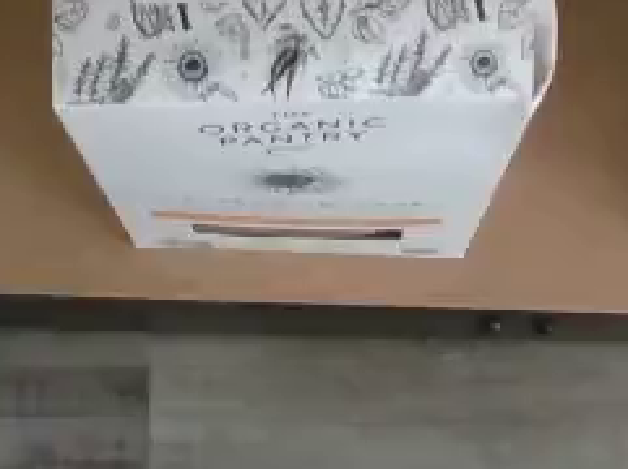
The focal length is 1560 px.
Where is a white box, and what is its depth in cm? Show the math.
Position in the image: (303, 63)
Edges: (55, 56), (553, 64)
Apparent span = sqrt((553 - 55)^2 + (64 - 56)^2) = 498 px
True span ≈ 12.2 cm
Depth = focal length * true span / apparent span = 1560 * 12.2 / 498 = 38.2 cm
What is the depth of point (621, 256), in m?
0.558
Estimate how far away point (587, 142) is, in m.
0.563
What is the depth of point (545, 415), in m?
0.624
